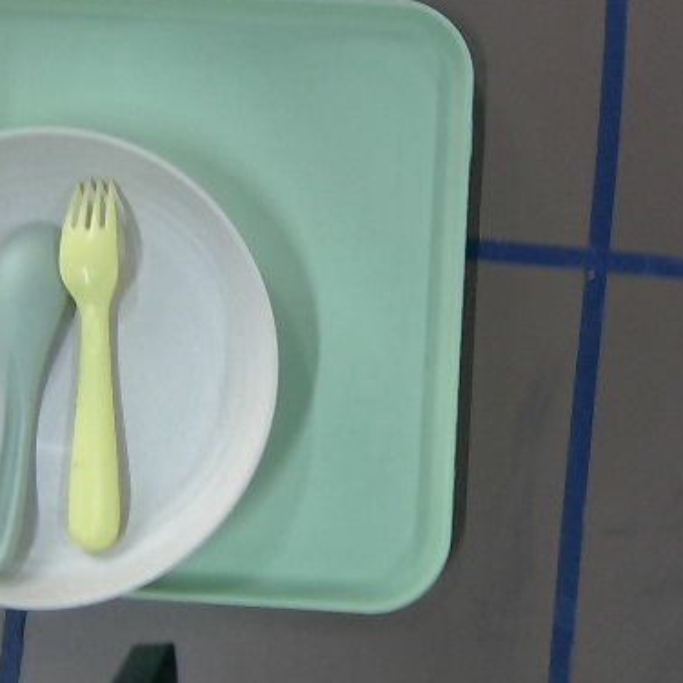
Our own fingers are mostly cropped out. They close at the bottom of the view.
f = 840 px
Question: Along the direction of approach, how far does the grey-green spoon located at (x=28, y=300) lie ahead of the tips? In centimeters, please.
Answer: 20.6 centimeters.

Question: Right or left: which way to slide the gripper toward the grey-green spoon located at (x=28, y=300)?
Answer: Left.

